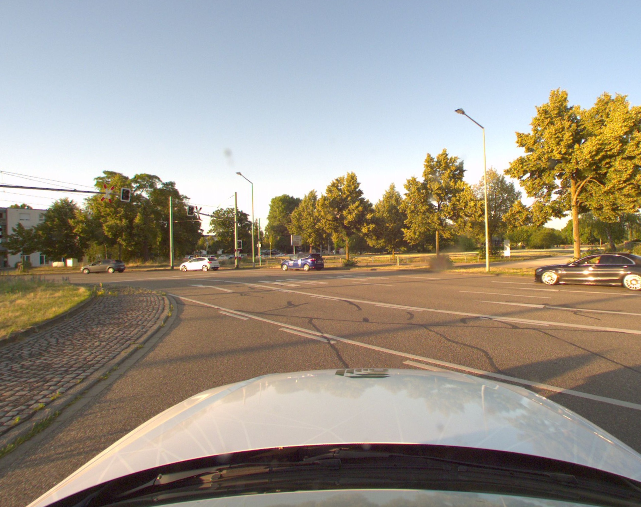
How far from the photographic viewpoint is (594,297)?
9.53m

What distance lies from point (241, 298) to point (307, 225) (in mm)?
32506

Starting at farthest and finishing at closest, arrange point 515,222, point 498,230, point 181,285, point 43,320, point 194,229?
point 194,229, point 498,230, point 515,222, point 181,285, point 43,320

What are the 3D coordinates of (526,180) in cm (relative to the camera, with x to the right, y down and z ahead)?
(1269, -440, 1853)

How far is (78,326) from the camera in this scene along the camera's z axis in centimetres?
724

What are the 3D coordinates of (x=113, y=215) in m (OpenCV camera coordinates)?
(-24.00, -4.50, 41.31)

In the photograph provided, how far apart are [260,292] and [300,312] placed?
16.7 ft

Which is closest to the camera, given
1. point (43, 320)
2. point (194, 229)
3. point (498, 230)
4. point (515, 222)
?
point (43, 320)

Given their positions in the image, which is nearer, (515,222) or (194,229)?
(515,222)

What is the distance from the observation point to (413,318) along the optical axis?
7.34 m

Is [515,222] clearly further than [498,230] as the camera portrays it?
No

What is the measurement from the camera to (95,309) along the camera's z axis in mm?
9643

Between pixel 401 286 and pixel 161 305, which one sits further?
pixel 401 286

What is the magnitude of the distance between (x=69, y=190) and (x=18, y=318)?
18.8 metres

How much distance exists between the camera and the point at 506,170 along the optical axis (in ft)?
62.5

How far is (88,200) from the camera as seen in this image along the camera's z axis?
4623 centimetres

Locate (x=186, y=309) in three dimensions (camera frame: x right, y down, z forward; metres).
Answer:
(-3.61, 1.51, 9.50)

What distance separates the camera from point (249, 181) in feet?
123

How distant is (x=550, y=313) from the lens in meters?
7.24

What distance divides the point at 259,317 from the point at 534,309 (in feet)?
22.5

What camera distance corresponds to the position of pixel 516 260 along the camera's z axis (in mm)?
29357

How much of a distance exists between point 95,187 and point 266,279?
35.8m

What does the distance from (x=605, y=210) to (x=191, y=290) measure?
19865 mm
